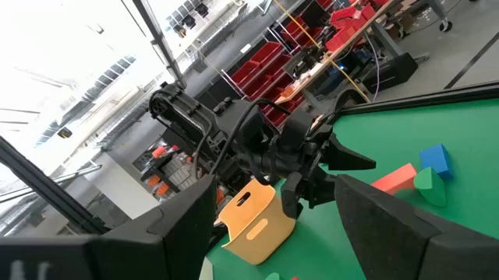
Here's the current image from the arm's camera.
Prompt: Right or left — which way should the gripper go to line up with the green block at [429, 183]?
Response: Right

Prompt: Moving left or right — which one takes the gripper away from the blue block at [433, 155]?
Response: Left

